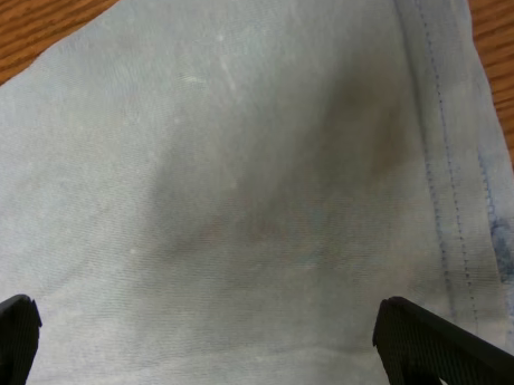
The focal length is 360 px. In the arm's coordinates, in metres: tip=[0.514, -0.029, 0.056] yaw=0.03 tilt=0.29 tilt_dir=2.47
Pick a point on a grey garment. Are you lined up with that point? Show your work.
Grey garment: pixel (228, 176)
Spot straight below the gripper: (238, 234)
Gap right in the image: about -0.005 m
Gap up in the image: about 0.024 m
Image right, in the arm's axes = (cos(yaw), sin(yaw)) = (cos(0.03), sin(0.03)) = (1.000, 0.030)
Image up, in the arm's axes = (-sin(yaw), cos(yaw)) = (-0.030, 1.000)
Move = gap right * image right + gap up * image up = -0.005 * (1.000, 0.030) + 0.024 * (-0.030, 1.000) = (-0.006, 0.024) m
Goal = tip + move = (0.514, -0.029) + (-0.006, 0.024) = (0.508, -0.005) m
Length of the move = sqrt((-0.006)^2 + 0.024^2) = 0.025 m
Lined up (within 0.02 m)? 0.025 >= 0.02, so no
